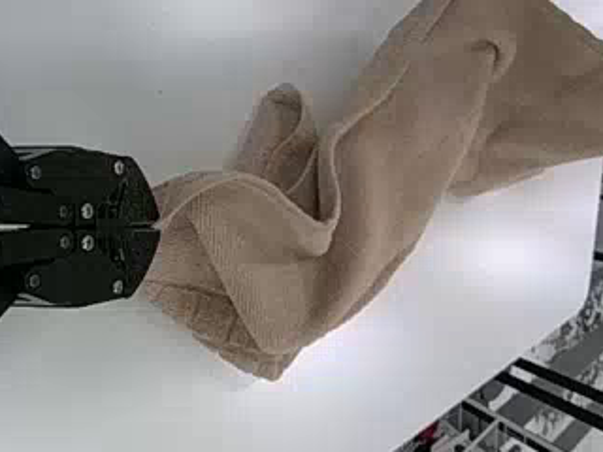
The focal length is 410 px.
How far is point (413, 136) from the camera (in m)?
0.319
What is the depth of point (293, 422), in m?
0.359
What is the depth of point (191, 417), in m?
0.302
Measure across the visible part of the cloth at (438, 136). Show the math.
True span ≈ 36.2 cm
Opposite edges: (157, 304), (598, 42)
Apparent span = sqrt((598 - 157)^2 + (304 - 42)^2) = 513 px
